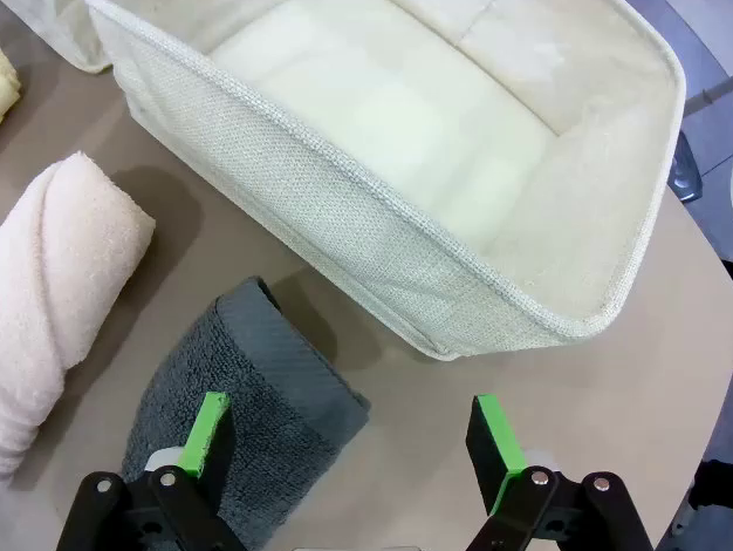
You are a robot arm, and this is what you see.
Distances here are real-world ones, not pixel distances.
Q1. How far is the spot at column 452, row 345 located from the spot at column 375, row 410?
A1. Approx. 6 centimeters.

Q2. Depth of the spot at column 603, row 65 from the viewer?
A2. Approx. 22 centimeters.

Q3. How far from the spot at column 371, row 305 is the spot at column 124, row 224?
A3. Approx. 14 centimeters.

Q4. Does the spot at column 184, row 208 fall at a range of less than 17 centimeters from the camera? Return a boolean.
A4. False

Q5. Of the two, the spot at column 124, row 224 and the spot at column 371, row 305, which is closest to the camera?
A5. The spot at column 124, row 224.

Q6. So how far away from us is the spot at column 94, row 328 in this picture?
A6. Approx. 19 centimeters.

